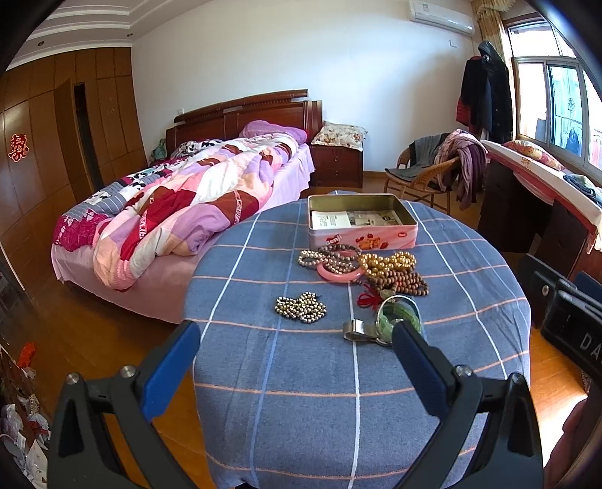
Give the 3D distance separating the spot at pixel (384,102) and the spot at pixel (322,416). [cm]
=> ~268.9 centimeters
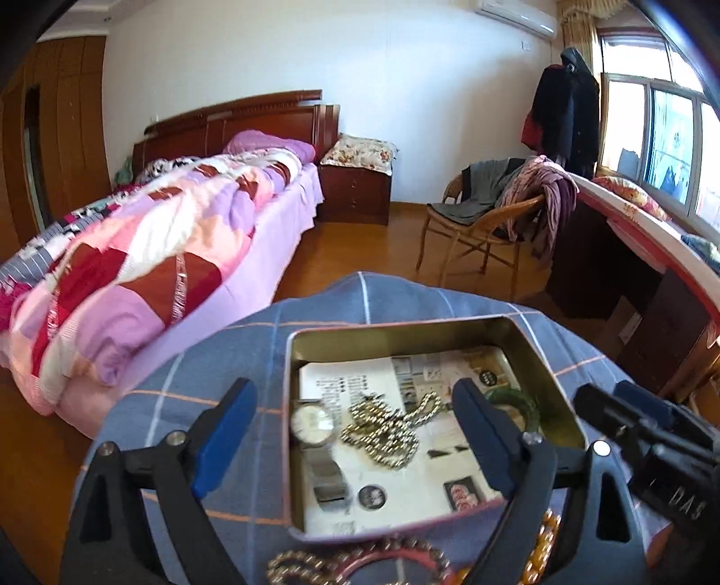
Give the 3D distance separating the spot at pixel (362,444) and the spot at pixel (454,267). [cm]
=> ~151.4 centimeters
